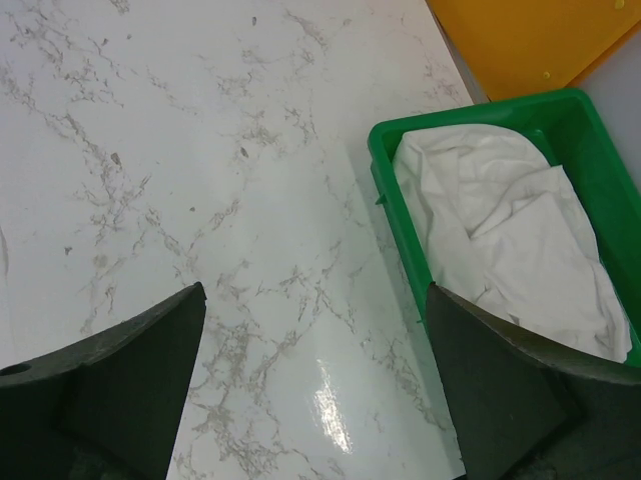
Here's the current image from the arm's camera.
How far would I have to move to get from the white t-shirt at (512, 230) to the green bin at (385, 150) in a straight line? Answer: Straight line: 15.0 cm.
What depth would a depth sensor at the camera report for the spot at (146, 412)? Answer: It's about 10.0 cm away.
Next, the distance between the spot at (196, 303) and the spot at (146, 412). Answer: About 4.7 cm apart.
